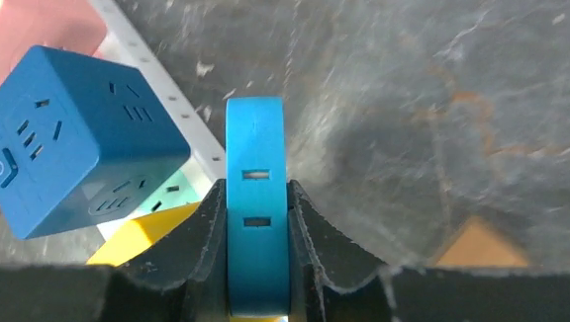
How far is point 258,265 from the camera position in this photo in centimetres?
8.9

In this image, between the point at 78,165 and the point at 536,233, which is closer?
the point at 78,165

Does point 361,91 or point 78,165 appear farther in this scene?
point 361,91

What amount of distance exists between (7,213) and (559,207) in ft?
0.726

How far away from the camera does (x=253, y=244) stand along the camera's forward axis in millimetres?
91

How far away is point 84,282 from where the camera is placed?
3.4 centimetres

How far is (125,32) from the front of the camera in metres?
0.236

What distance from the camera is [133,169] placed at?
0.169 metres

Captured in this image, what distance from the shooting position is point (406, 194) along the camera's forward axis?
0.196 meters

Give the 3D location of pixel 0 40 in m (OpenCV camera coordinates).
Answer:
(-0.126, -0.053, 0.180)

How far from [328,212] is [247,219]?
0.346ft

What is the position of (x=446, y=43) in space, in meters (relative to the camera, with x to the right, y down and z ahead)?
(0.070, -0.051, 0.186)

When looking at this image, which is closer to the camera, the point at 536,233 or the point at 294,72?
the point at 536,233

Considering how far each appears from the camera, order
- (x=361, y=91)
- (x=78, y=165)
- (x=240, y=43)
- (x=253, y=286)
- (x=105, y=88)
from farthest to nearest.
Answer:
1. (x=240, y=43)
2. (x=361, y=91)
3. (x=105, y=88)
4. (x=78, y=165)
5. (x=253, y=286)

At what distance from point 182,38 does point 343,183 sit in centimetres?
12.3

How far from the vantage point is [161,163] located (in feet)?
0.598

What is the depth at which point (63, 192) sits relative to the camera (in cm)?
15.7

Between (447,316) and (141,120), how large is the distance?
0.169 m

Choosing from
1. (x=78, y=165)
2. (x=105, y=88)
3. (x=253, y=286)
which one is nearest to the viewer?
(x=253, y=286)

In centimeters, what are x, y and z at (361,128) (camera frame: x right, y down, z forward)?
(3.6, -1.5, 20.2)

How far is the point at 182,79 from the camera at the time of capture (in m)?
0.241

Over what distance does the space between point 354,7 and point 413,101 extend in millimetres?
52
